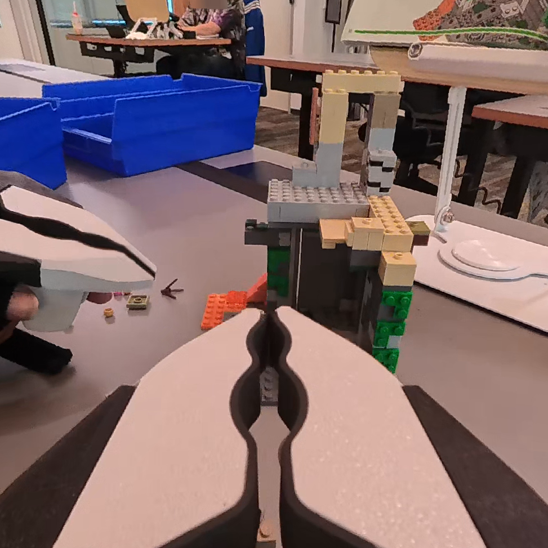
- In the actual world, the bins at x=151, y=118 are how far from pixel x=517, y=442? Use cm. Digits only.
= 61.9
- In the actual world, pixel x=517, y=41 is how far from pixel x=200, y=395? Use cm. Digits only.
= 37.9
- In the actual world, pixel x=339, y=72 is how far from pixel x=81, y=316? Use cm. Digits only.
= 24.9
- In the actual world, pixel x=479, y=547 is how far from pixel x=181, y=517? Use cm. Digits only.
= 4.4
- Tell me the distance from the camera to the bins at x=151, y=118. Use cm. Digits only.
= 68.1
